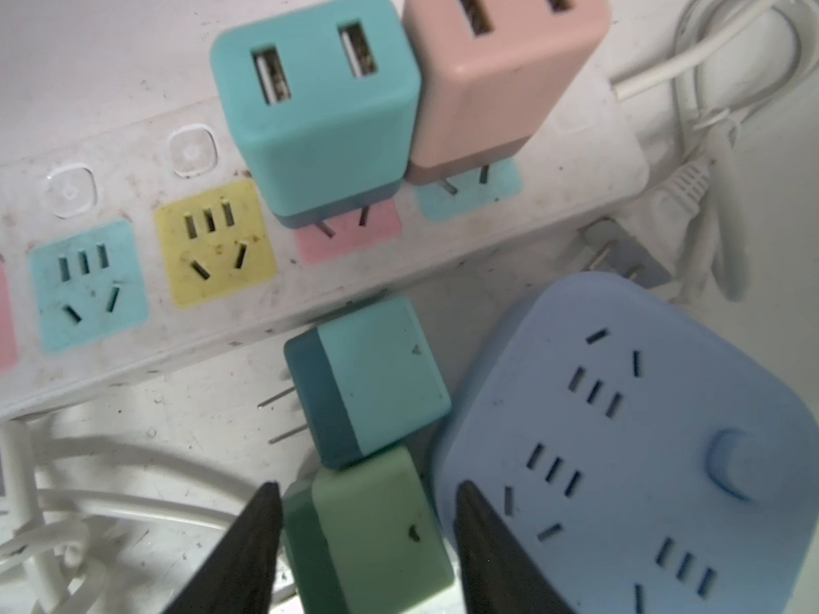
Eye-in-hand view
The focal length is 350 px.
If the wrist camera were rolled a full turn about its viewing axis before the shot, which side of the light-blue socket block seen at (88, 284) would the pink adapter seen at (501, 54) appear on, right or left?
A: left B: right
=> B
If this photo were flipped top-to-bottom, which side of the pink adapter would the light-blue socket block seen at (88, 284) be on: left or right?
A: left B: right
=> A
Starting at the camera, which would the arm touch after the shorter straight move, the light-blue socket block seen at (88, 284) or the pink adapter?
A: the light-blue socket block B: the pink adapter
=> B
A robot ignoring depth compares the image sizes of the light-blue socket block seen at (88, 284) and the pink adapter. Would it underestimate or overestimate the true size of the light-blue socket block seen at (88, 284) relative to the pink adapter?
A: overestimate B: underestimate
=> B
